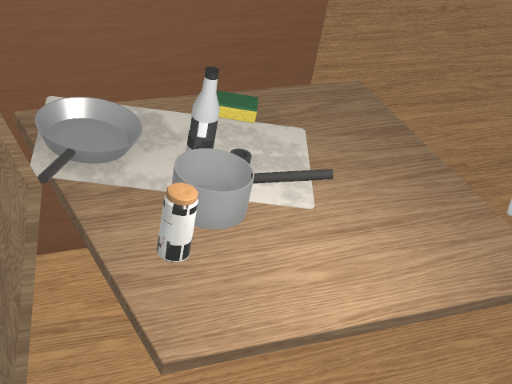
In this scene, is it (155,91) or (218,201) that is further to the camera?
(155,91)

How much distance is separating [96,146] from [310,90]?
663 mm

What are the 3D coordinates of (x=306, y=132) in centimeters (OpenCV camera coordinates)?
(12.1, -14.5, 289.3)

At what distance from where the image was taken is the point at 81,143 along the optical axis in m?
2.673

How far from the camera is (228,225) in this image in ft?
8.173

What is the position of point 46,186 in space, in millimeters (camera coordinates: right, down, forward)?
(-565, -16, 3210)

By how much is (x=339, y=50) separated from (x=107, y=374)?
2.179 metres

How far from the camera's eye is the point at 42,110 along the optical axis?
8.840 feet

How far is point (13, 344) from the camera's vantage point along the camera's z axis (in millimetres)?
1944

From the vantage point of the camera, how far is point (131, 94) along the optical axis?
124.70 inches

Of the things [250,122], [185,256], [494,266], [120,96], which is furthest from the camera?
[120,96]

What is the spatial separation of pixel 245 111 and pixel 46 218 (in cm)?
73.2

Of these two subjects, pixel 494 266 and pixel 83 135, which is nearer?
pixel 494 266

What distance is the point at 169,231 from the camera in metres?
2.323

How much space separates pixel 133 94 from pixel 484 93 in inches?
75.63

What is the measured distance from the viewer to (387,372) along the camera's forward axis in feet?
10.348

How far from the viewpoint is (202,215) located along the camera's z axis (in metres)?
2.463
